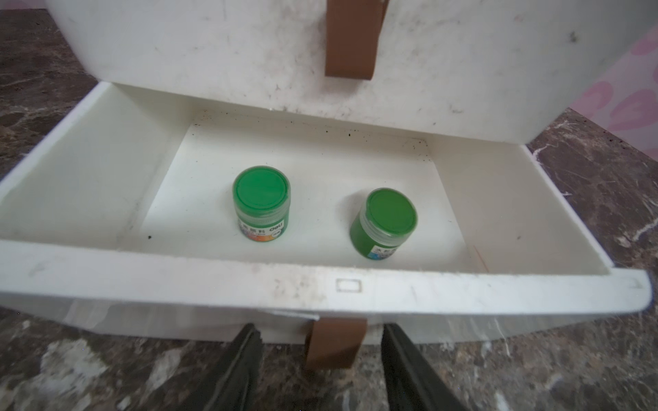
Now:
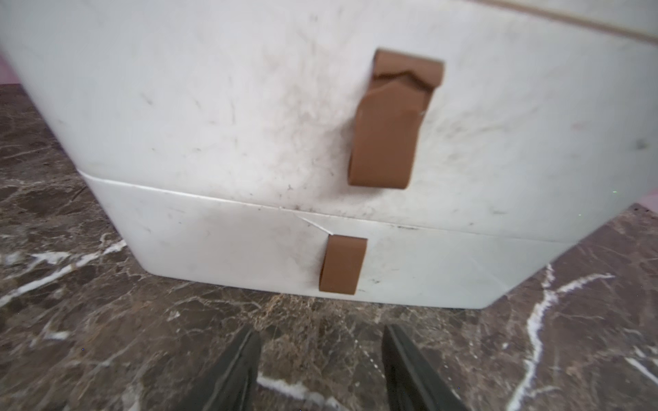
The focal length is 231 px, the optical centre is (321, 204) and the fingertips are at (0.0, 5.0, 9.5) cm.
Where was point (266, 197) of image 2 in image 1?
[258, 98]
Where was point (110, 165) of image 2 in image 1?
[118, 68]
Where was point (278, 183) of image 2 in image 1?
[267, 83]
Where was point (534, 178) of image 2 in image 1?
[485, 74]
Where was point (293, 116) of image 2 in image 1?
[277, 10]
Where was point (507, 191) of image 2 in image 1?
[463, 89]
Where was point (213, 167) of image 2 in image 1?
[210, 67]
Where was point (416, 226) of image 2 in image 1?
[388, 127]
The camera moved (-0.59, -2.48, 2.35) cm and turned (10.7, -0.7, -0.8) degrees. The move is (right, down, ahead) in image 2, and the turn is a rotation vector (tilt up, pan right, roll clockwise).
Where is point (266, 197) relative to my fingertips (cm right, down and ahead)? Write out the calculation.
Match in image 1: (258, 98)
Lens distortion: small, but non-square pixels can throw off triangulation
Depth by eye ≈ 9.9 cm
Right of the camera = (x - centre x) · depth / focal length = (266 - 321) · 9.9 / 231 = -2.4 cm
Down from the camera = (y - centre y) · depth / focal length = (197 - 204) · 9.9 / 231 = -0.3 cm
From the fingertips = (right, down, depth) - fingertips = (-2.4, -0.3, 9.9) - (0.0, 5.0, 9.5) = (-2.4, -5.3, 0.4) cm
Between the fingers? no
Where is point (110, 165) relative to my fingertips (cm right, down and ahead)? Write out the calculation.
Match in image 1: (118, 68)
Lens distortion: small, but non-square pixels can throw off triangulation
Depth by eye ≈ 9.2 cm
Right of the camera = (x - centre x) · depth / focal length = (110 - 321) · 9.2 / 231 = -8.4 cm
Down from the camera = (y - centre y) · depth / focal length = (165 - 204) · 9.2 / 231 = -1.6 cm
From the fingertips = (right, down, depth) - fingertips = (-8.4, -1.6, 9.2) - (0.0, 5.0, 9.5) = (-8.4, -6.6, -0.3) cm
Between the fingers? no
